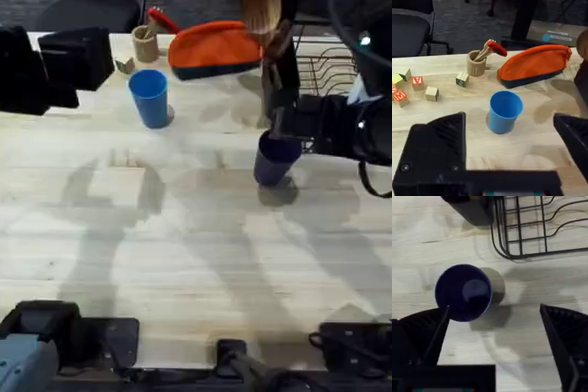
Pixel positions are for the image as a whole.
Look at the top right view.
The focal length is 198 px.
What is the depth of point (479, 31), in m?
2.13
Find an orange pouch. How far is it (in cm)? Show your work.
Location: (534, 64)
Edges: (497, 74), (570, 55)
Apparent span = √((570 − 497)² + (74 − 55)²) = 75 px
Physical span ≈ 23.2 cm
Depth = focal length × physical span ÷ apparent span = 198 × 23.2 ÷ 75 = 61.2 cm
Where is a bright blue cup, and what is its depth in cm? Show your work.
Location: (503, 111)
Edges: (502, 133), (508, 90)
Apparent span = √((508 − 502)² + (133 − 90)²) = 43 px
Physical span ≈ 11.2 cm
Depth = focal length × physical span ÷ apparent span = 198 × 11.2 ÷ 43 = 51.6 cm
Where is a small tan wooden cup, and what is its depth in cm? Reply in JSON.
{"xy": [476, 63], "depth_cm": 58.3}
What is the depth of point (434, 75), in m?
0.63
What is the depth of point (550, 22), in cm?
225.5
